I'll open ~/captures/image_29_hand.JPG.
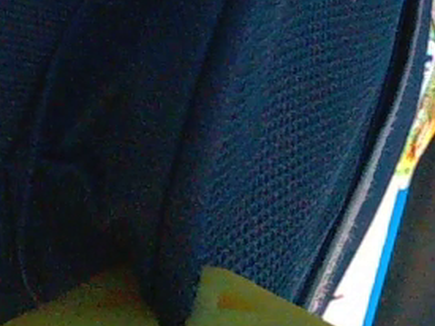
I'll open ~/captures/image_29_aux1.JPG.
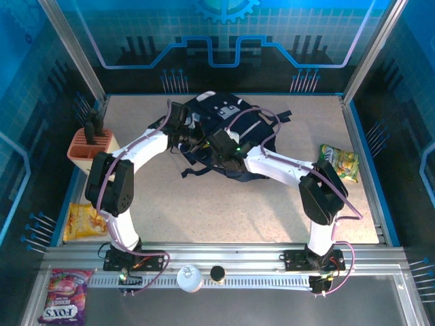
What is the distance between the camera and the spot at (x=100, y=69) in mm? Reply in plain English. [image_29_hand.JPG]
From where the picture was taken, the spot at (x=100, y=69) is about 90 millimetres away.

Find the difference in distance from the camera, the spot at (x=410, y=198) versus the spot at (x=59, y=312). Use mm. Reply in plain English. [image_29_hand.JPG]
Measured from the camera, the spot at (x=410, y=198) sits behind the spot at (x=59, y=312) by 671 millimetres.

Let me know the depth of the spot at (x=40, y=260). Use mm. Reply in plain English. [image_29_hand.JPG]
The camera sees the spot at (x=40, y=260) at a depth of 95 millimetres.

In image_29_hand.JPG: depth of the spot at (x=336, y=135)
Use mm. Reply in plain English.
The camera sees the spot at (x=336, y=135) at a depth of 102 millimetres.

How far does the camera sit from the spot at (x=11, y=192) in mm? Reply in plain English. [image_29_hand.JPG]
Seen from the camera, the spot at (x=11, y=192) lies at a depth of 92 millimetres.

